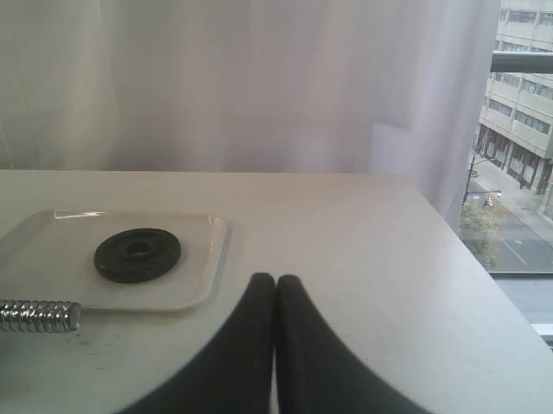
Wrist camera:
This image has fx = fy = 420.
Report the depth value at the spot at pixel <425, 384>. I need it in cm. Somewhere near 34.6 cm.
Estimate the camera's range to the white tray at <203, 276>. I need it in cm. I'd estimate 47.4 cm.
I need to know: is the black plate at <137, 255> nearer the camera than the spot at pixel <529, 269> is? yes
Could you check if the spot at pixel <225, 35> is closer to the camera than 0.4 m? no
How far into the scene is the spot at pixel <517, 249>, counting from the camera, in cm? The depth is 181.2 cm.
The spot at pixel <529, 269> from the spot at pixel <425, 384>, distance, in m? About 1.605 m.
